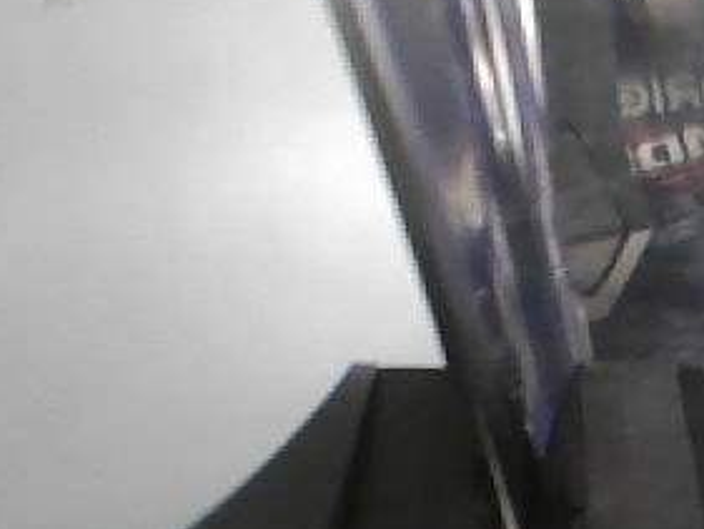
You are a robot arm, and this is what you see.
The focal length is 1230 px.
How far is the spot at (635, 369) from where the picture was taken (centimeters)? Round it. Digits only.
11

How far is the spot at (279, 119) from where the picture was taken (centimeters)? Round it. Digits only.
114

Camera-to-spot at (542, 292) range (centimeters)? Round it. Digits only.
13

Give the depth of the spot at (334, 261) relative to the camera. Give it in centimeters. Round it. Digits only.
118

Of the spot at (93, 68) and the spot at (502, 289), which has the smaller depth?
spot at (502, 289)

